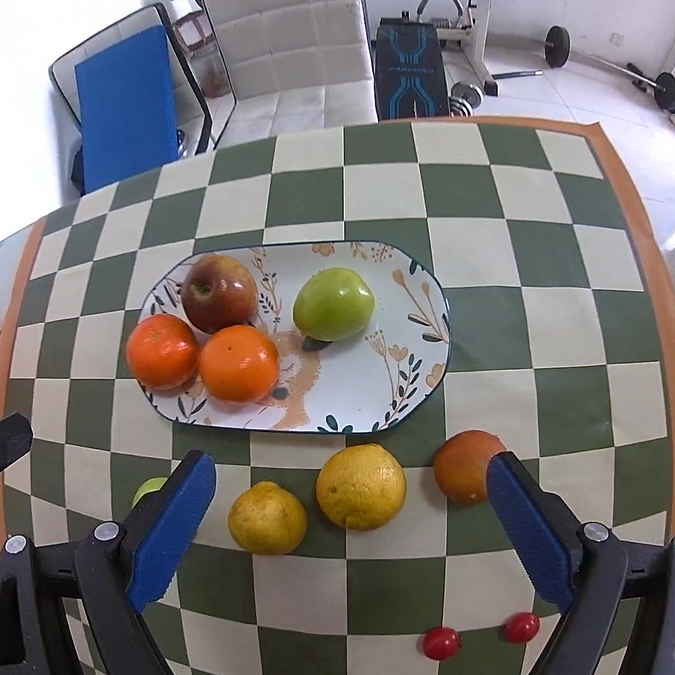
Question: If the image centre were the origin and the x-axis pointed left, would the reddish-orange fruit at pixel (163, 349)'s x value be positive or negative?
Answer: positive

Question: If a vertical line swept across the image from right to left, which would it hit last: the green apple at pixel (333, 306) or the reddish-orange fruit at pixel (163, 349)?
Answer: the reddish-orange fruit

